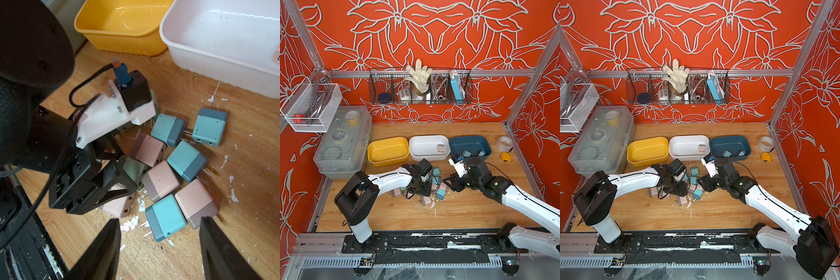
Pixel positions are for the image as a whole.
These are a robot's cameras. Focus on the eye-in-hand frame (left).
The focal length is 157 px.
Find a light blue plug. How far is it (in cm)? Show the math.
Position in the image: (167, 216)
Edge pixels: (150, 225), (180, 209)
Size in pixels = √((180 - 150)² + (225 - 209)²) = 34 px
Actual size ≈ 4.4 cm
Distance from the camera = focal length × actual size / size in pixels = 157 × 4.4 / 34 = 20.3 cm
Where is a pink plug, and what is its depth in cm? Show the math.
Position in the image: (194, 203)
Edge pixels: (182, 212), (210, 194)
Size in pixels = √((210 - 182)² + (212 - 194)²) = 33 px
Actual size ≈ 4.1 cm
Distance from the camera = focal length × actual size / size in pixels = 157 × 4.1 / 33 = 19.5 cm
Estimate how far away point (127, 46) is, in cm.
33.8
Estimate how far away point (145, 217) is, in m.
0.238
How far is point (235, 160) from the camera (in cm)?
22.5
